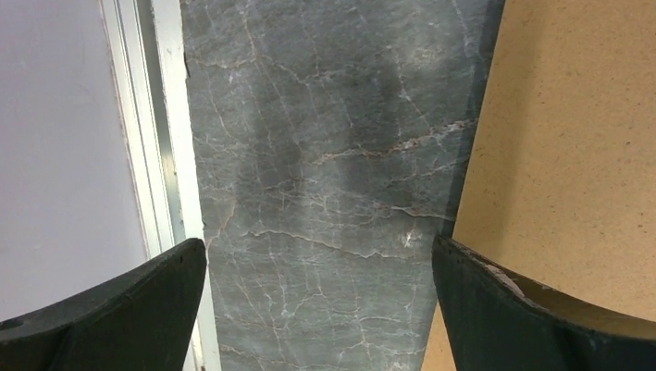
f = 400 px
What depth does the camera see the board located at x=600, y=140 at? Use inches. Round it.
It's 5in away.

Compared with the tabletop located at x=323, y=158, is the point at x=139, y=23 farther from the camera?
yes

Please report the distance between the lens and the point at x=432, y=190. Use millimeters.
About 144mm from the camera.

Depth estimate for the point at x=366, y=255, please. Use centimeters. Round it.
16cm or so.

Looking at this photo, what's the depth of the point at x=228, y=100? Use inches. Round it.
Roughly 6in from the viewpoint.

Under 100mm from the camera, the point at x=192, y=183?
no

